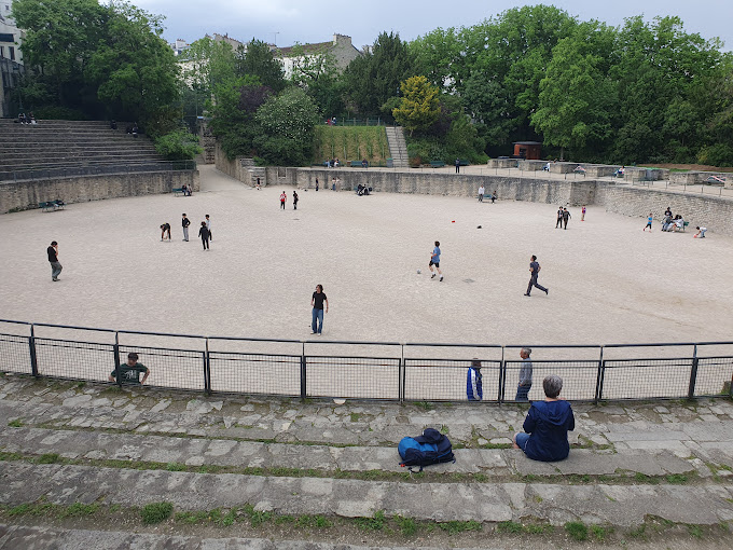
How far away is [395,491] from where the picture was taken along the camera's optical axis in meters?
6.38

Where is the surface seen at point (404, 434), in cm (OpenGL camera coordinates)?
(55, -231, -787)

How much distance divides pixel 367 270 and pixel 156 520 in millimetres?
14353

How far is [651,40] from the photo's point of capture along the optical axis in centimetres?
5131

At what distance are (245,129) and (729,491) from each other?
154 ft

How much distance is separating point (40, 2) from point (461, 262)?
1688 inches

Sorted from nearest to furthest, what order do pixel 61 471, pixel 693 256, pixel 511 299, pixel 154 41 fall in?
pixel 61 471 → pixel 511 299 → pixel 693 256 → pixel 154 41

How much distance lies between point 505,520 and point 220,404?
195 inches

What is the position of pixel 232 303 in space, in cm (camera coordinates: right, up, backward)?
(-391, -83, -1581)

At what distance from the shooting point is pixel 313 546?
18.2ft

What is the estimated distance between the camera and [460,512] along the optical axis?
6.04m

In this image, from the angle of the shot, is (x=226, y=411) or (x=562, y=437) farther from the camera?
(x=226, y=411)

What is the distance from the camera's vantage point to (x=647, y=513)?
6.02 metres

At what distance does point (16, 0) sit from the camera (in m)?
43.8

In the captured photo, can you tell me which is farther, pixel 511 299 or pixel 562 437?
pixel 511 299

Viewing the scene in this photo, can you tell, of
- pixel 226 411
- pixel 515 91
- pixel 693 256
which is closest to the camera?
pixel 226 411

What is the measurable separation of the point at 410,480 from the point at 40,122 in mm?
46896

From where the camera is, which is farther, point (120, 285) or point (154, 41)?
point (154, 41)

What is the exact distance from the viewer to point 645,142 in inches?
1927

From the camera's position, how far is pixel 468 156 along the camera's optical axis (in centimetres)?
5356

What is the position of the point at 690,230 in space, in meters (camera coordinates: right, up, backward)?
(16.93, 2.34, -28.36)

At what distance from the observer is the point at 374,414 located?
8602mm

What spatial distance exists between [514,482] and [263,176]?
40.6 meters
